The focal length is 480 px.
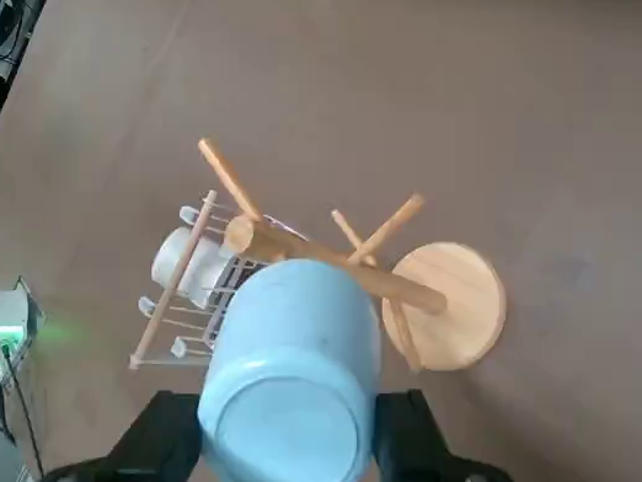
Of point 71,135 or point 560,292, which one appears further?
point 71,135

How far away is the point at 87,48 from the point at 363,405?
1428 mm

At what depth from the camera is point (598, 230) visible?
1.598 feet

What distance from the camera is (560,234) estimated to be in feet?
1.664

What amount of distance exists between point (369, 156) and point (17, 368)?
3.275 feet

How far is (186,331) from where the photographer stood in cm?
80.2

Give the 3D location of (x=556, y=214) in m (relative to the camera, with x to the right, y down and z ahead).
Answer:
(0.255, -0.028, 0.514)

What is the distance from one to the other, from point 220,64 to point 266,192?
0.315 m

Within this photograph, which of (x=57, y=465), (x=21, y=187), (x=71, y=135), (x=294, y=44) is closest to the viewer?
(x=294, y=44)

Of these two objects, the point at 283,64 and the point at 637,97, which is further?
the point at 283,64

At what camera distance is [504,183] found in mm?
555

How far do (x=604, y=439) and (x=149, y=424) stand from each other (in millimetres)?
472

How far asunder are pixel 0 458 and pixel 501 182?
113.45 inches

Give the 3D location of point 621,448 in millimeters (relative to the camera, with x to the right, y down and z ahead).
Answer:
(281, 194, 434)

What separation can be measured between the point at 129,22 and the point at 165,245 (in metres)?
0.794

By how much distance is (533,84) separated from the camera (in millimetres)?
562

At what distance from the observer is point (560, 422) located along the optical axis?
0.467m

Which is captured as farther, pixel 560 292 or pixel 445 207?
pixel 445 207

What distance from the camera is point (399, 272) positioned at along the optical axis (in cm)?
59.3

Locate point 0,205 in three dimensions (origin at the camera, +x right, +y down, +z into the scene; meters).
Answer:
(-0.944, -0.103, 1.394)

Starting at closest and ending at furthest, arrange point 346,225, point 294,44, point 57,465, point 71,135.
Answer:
point 346,225 < point 294,44 < point 57,465 < point 71,135

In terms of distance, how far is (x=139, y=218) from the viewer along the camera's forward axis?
0.965m

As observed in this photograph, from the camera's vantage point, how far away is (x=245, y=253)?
296 mm
